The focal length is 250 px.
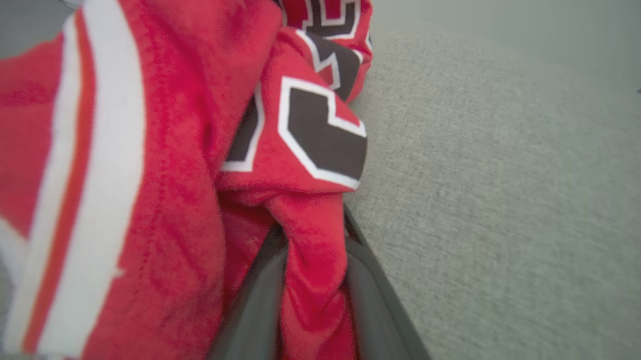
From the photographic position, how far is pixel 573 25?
372 mm

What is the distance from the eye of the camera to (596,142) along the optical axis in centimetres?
12.5

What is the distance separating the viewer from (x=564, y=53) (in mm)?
287

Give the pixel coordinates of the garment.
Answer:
(149, 175)
